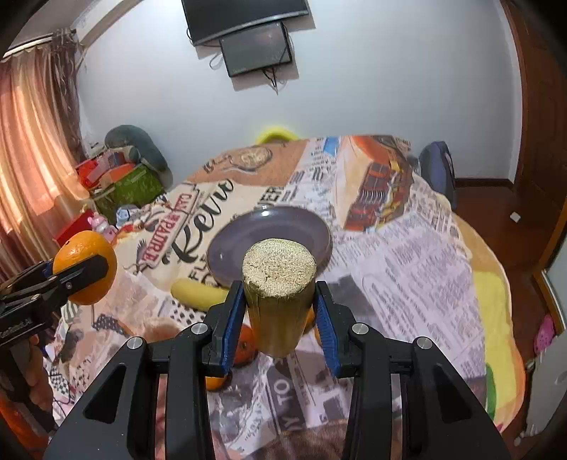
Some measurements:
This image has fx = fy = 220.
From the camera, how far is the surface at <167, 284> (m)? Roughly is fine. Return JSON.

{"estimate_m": 0.33}

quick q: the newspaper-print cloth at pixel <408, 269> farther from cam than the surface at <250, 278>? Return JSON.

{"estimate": true}

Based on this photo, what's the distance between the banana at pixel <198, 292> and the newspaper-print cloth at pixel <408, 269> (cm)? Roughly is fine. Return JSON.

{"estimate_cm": 28}

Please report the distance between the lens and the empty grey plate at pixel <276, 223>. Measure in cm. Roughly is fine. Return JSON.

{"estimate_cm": 39}

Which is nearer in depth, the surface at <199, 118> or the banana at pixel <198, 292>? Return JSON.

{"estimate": "banana at pixel <198, 292>"}

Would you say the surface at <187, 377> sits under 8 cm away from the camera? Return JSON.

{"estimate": true}

